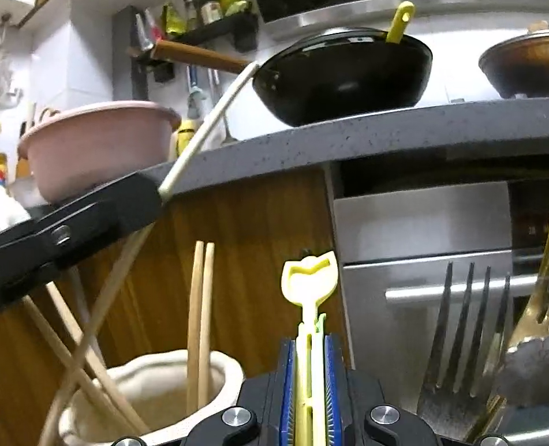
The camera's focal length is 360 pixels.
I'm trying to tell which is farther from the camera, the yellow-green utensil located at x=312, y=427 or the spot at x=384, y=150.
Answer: the spot at x=384, y=150
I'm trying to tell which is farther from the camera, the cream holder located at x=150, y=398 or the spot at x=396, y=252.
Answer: the spot at x=396, y=252
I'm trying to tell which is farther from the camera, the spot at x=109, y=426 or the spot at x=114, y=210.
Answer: the spot at x=109, y=426
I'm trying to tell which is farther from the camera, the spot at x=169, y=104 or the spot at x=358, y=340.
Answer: the spot at x=169, y=104
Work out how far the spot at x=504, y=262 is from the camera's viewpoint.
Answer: 0.330 m
